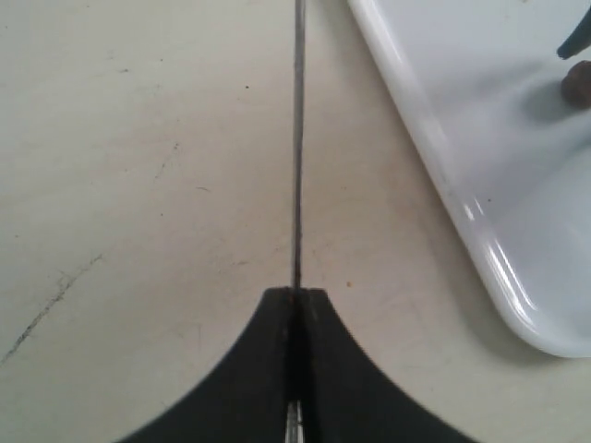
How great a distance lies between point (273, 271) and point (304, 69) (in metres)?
0.117

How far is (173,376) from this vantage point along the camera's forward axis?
0.213 meters

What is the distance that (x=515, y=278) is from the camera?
0.216 meters

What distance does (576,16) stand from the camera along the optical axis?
25.9 centimetres

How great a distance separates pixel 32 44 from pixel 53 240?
0.125 m

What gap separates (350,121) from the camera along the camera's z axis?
0.249 m

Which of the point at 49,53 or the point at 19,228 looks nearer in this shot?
the point at 19,228

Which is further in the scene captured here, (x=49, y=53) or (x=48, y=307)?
(x=49, y=53)

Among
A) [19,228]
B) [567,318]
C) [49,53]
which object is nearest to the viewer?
[567,318]

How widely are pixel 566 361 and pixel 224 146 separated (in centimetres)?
19.4

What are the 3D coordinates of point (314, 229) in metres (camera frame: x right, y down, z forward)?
(0.011, 0.015, 0.231)

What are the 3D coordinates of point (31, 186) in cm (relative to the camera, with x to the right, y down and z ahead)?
(-14.1, -0.8, 24.7)

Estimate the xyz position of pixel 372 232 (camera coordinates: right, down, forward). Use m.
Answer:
(0.040, 0.016, 0.229)

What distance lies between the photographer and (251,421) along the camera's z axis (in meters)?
0.063

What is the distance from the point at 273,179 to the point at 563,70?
168 millimetres

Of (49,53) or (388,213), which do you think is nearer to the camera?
(388,213)

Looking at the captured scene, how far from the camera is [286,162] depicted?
24.4cm

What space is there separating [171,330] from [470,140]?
0.180m

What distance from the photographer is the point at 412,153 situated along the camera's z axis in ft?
0.791

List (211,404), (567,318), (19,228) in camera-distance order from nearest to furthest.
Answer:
(211,404)
(567,318)
(19,228)

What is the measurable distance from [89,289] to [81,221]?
36 mm

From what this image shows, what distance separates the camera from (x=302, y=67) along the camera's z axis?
0.858 feet

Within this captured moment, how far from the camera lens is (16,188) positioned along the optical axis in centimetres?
24.7
